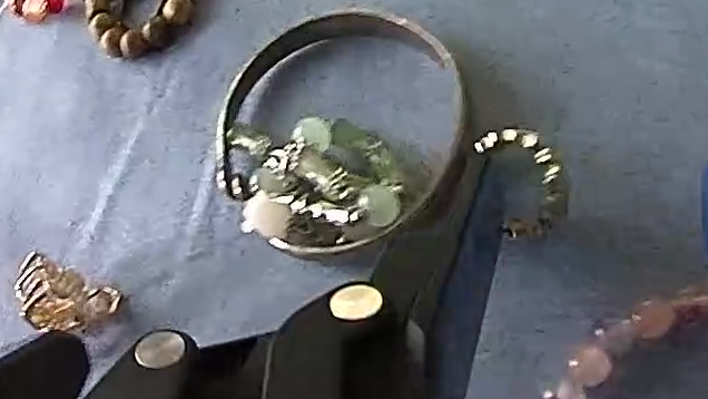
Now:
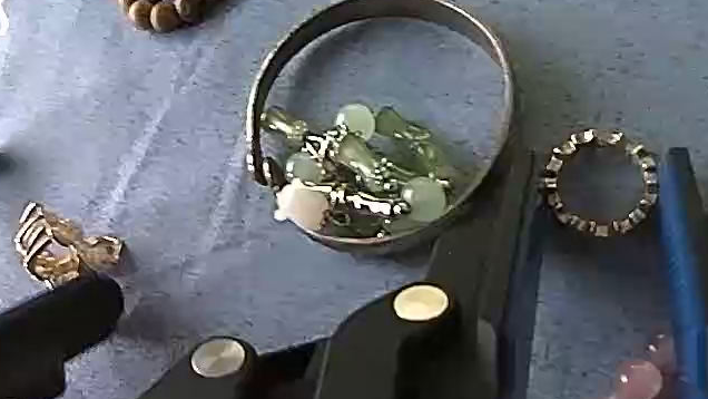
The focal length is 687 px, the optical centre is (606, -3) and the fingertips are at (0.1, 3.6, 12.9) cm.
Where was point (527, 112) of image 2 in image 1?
[476, 116]
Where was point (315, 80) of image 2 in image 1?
[279, 98]
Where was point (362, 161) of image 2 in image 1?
[319, 171]
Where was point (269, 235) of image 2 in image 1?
[238, 244]
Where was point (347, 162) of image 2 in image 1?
[306, 173]
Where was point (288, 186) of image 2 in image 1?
[254, 199]
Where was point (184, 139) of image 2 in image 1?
[156, 159]
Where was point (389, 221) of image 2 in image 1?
[346, 228]
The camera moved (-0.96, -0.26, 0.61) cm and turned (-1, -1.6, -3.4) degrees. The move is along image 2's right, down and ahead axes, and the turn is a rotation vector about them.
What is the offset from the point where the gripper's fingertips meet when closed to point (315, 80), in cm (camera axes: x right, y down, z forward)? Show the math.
In image 1: (279, 98)
Lens distortion: too large to triangulate
Depth ≈ 14.4 cm
Right of the camera ≈ -6.5 cm
Down from the camera ≈ 1.9 cm
From the fingertips = (right, down, depth) - fingertips = (-6.5, 1.9, 14.4) - (0.1, 3.6, 12.9) = (-6.6, -1.7, 1.5) cm
Between the fingers? no
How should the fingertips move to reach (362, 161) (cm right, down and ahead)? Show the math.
In image 1: (319, 171)
Lens distortion: too large to triangulate
Depth ≈ 12.2 cm
Right of the camera ≈ -4.6 cm
Down from the camera ≈ 3.1 cm
From the fingertips = (right, down, depth) - fingertips = (-4.6, 3.1, 12.2) - (0.1, 3.6, 12.9) = (-4.7, -0.5, -0.7) cm
Between the fingers? maybe
